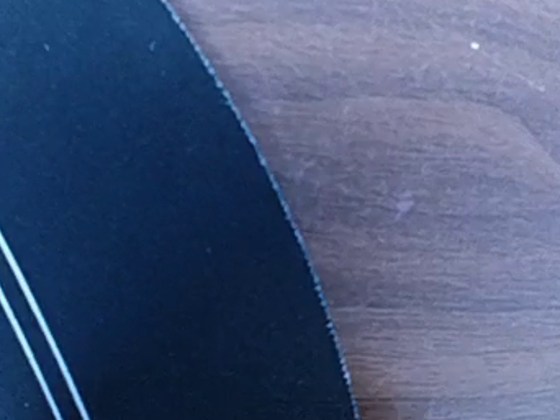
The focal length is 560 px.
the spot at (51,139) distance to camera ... 9.0 cm
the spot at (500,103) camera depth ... 10.3 cm
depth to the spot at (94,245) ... 9.1 cm
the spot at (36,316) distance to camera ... 8.9 cm
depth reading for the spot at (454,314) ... 10.0 cm
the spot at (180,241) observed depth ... 9.2 cm
